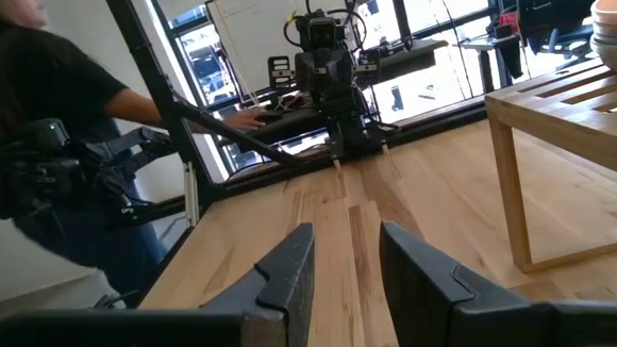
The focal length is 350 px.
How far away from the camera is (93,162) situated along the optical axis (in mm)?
790

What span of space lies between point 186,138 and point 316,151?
304mm

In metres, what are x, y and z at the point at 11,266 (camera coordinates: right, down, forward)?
(-2.495, 0.781, 2.892)

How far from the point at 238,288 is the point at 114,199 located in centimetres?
91.3

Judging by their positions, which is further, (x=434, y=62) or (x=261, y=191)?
(x=434, y=62)

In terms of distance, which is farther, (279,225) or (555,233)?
(279,225)

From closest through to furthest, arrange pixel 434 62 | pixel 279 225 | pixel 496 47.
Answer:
pixel 279 225
pixel 434 62
pixel 496 47

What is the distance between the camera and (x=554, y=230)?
0.350 m

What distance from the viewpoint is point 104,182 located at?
813 mm

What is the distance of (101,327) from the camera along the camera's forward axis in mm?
35

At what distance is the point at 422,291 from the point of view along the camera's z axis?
0.071m

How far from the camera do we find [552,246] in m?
0.332

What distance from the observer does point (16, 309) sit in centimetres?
283.2

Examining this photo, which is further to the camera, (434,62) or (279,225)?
(434,62)

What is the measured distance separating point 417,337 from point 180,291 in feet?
1.595

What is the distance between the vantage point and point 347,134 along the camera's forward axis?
73.8 centimetres

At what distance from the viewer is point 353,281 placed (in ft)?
1.268

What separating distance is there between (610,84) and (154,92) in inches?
29.44

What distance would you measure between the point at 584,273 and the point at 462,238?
0.385 ft

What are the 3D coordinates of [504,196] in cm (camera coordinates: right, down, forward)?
(17.2, 2.0, 29.7)

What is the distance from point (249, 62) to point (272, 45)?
0.293 meters

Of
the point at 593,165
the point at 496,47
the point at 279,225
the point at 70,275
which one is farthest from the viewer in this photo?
the point at 70,275

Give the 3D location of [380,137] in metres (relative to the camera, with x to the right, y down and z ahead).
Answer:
(0.154, -0.076, 0.736)
